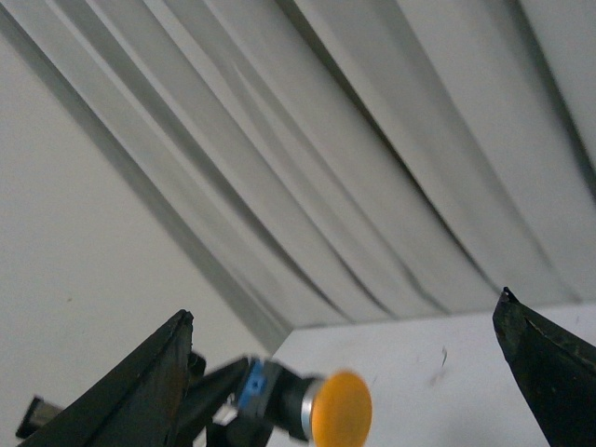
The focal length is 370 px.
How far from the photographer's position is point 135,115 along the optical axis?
2.418 feet

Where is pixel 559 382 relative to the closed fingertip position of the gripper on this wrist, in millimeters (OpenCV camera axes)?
(47, 10, -23)

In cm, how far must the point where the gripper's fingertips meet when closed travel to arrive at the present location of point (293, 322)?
86.6

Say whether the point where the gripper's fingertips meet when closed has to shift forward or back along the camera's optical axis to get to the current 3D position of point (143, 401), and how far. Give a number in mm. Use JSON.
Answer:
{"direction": "back", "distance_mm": 26}

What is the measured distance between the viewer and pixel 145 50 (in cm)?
59.9

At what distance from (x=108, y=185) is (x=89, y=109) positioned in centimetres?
18.1

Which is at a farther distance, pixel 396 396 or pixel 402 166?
pixel 396 396

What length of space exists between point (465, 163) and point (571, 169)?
0.334 feet

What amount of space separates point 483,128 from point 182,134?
0.516 meters

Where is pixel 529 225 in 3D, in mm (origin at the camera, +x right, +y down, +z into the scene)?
(265, -3, 423)

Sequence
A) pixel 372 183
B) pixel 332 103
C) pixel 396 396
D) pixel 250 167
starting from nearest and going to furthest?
pixel 332 103, pixel 372 183, pixel 396 396, pixel 250 167

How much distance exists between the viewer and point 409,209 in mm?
512

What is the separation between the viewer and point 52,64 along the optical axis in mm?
826

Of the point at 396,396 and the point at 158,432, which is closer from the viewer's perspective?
the point at 158,432

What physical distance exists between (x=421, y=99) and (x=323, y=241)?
1.041ft

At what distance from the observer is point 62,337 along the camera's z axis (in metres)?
0.732

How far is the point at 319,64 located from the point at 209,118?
0.792 ft

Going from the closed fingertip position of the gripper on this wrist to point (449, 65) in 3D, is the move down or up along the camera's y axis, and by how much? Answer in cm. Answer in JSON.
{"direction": "up", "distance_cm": 18.1}

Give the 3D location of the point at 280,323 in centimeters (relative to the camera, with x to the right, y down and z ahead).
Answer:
(-4.7, 25.0, 96.9)

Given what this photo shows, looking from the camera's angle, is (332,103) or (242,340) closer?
(332,103)

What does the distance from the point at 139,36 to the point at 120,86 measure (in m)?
0.145

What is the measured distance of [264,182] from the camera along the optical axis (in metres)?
0.644

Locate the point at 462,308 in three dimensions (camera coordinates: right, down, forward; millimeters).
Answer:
(263, 130, 593)

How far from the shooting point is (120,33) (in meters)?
0.608

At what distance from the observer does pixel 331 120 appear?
1.595 ft

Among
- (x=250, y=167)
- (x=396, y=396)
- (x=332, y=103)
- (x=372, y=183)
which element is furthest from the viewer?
(x=250, y=167)

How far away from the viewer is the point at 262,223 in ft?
2.384
